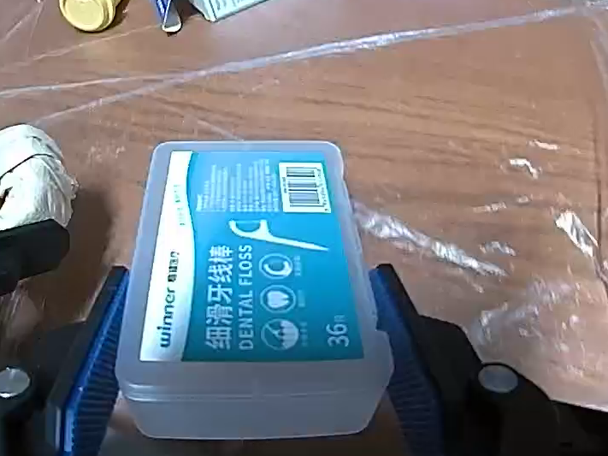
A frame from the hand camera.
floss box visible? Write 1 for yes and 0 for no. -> 1
